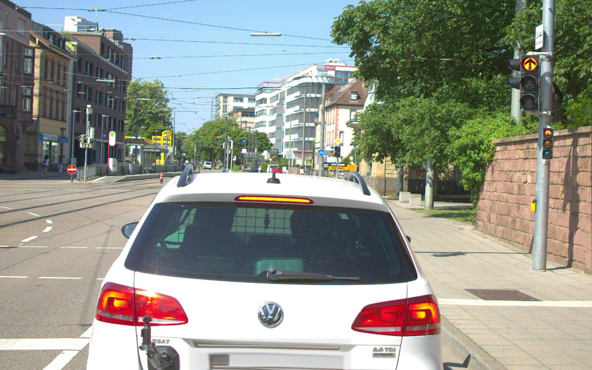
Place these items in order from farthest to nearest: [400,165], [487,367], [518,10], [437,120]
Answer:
[400,165], [437,120], [518,10], [487,367]

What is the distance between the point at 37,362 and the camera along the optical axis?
7684 mm

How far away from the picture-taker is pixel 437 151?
40.4 m

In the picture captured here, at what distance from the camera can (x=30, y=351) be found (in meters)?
8.17

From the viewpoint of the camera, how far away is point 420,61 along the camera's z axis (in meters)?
30.4

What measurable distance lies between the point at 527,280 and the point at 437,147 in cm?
2634

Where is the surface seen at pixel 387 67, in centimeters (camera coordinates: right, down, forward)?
(264, -321, 3004)

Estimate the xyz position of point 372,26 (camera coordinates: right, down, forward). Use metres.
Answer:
(2.14, -4.14, 28.59)

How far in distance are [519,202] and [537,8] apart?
5.61 metres

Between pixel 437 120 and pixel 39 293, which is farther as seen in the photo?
pixel 437 120

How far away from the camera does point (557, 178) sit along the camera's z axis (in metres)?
15.4

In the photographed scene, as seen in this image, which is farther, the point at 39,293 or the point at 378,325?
the point at 39,293

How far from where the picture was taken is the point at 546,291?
12.8 meters

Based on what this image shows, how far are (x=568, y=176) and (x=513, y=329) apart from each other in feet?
26.0

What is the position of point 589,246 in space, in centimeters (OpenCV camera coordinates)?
(439, 96, 1569)

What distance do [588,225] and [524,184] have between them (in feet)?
14.7

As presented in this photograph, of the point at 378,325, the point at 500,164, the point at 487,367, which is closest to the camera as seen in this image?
the point at 378,325

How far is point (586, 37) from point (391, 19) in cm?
560

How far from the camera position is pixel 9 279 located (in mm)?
12871

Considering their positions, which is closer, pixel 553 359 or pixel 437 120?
pixel 553 359

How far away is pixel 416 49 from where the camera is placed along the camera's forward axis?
26277 millimetres

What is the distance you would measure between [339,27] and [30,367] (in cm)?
2200

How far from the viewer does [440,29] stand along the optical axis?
26751mm
